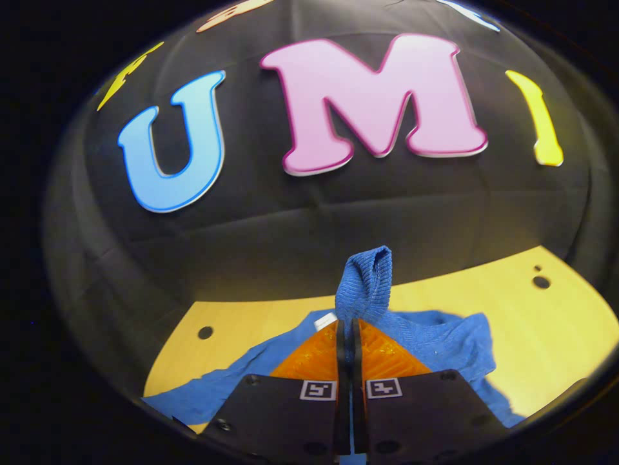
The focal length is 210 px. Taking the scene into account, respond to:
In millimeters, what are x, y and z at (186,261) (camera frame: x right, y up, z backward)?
(-329, -81, -473)

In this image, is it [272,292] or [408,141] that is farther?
[272,292]

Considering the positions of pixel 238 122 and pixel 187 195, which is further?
pixel 187 195

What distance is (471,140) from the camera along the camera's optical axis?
0.248m

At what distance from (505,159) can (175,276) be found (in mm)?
899

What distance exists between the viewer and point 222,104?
11.14 inches

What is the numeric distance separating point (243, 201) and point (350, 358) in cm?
35.3

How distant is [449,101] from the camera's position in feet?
0.724

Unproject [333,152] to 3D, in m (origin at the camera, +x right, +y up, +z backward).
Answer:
(0.034, 0.147, -0.309)

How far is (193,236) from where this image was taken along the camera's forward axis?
1.404ft

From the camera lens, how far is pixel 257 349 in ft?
1.185

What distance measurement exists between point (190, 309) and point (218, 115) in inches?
24.32

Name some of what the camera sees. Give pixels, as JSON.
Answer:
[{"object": "counter", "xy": [546, 336]}]

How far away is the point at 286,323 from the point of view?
0.429 meters

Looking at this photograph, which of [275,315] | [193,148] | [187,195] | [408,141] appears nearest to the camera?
[408,141]

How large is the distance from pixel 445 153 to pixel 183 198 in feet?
1.689

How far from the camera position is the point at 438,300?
350mm

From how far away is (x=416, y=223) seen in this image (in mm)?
356
